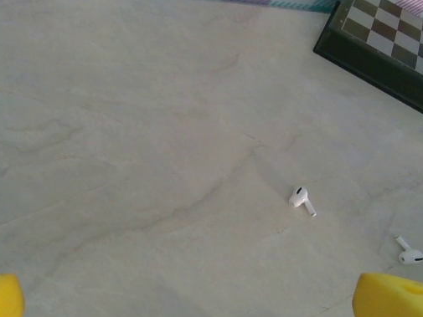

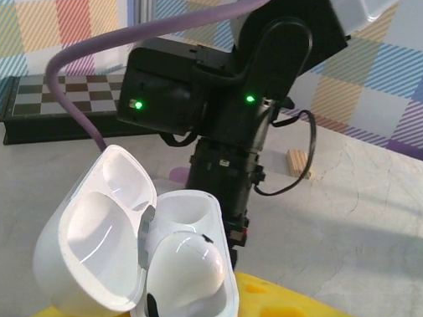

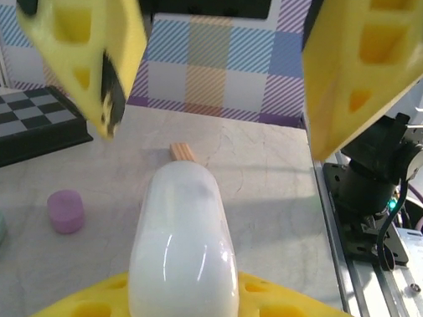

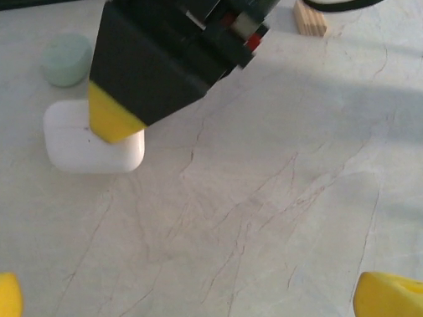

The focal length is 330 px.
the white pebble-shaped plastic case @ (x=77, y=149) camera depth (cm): 18.6
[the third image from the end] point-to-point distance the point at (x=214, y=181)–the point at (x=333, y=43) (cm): 12.9
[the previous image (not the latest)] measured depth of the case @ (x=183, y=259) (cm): 5.7
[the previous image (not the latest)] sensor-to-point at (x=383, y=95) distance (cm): 8.4
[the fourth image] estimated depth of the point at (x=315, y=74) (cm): 35.9
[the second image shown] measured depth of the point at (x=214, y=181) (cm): 26.7
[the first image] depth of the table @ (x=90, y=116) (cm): 33.9
